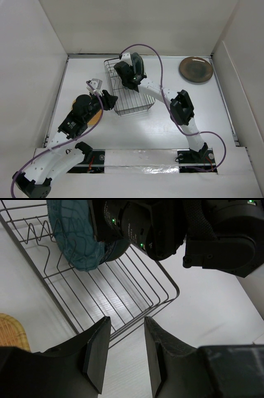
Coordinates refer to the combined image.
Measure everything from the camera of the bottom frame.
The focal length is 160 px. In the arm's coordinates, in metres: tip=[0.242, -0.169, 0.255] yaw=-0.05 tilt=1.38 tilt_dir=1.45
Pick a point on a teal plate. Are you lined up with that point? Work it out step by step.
Teal plate: at (78, 249)
Going straight down, the gripper lands at: (89, 356)
Gap right in the image ≈ -0.063 m
Gap up in the image ≈ 0.218 m
Image right, in the arm's axes = (cos(yaw), sin(yaw)) = (cos(-0.05), sin(-0.05)) = (0.999, -0.050)
Image up, in the arm's axes = (-sin(yaw), cos(yaw)) = (0.050, 0.999)
Move = gap right × image right + gap up × image up = -0.063 × (0.999, -0.050) + 0.218 × (0.050, 0.999) = (-0.052, 0.221) m
Target = tip + move = (0.242, -0.169) + (-0.052, 0.221) = (0.190, 0.052) m
Distance to move = √((-0.052)² + 0.221²) = 0.227 m
Lined up (within 0.02 m)? 0.227 ≥ 0.02, so no
